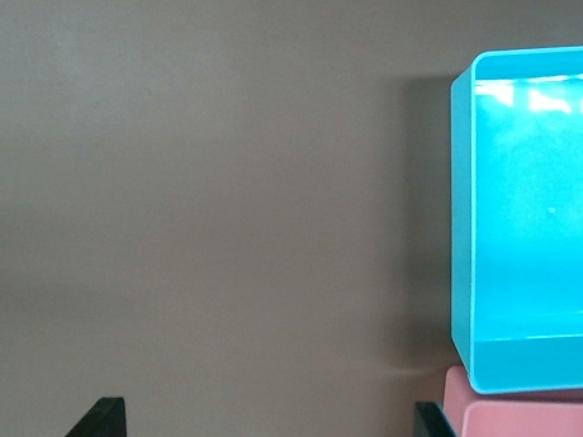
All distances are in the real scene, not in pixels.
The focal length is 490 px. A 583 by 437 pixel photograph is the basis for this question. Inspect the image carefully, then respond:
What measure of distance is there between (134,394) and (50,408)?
107mm

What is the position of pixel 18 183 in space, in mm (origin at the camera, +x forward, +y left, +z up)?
(554, 304, 39)

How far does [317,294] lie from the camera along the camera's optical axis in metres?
0.561

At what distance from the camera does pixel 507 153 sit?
53.2cm

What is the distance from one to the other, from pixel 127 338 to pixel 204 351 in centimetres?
9.2

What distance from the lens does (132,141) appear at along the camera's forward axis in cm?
54.2

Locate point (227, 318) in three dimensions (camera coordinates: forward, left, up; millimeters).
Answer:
(569, 74, -117)

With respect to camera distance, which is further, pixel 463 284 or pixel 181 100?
pixel 181 100

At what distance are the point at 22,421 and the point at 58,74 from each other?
41.6 centimetres

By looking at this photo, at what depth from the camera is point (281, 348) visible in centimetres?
57.2

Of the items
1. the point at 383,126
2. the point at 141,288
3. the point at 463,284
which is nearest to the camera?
the point at 463,284

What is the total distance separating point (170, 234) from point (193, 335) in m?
0.121

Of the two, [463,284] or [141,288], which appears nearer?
[463,284]

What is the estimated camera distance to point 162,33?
525 mm

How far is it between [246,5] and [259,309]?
33.1cm

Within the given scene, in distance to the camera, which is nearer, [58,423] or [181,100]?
[181,100]

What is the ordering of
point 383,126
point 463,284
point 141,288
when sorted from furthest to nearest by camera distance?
point 141,288 → point 383,126 → point 463,284

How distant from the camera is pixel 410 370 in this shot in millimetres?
571

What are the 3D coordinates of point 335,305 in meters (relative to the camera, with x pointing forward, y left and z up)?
(0.562, -0.051, -0.101)

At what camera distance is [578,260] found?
1.790ft

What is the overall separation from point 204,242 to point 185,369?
6.15 inches

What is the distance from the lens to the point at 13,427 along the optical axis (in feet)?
1.964

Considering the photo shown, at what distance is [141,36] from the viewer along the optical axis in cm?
52.6
